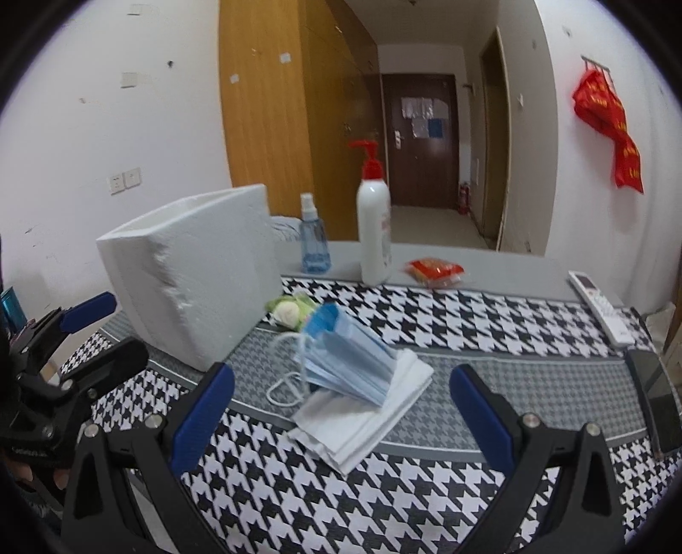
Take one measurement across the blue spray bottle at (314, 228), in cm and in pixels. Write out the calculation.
Physical size: about 12.0 cm
Opposite edges: (313, 199), (316, 273)
Apparent size = sqrt((316 - 313)^2 + (273 - 199)^2) = 74 px
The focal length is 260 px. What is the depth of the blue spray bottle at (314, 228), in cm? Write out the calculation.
Distance = focal length * physical size / apparent size = 260 * 12.0 / 74 = 42.2 cm
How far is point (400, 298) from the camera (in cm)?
34.3
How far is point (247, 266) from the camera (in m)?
0.288
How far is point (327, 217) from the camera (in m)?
1.612
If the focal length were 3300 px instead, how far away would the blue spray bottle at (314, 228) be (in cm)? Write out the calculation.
Distance = focal length * physical size / apparent size = 3300 * 12.0 / 74 = 535.1 cm
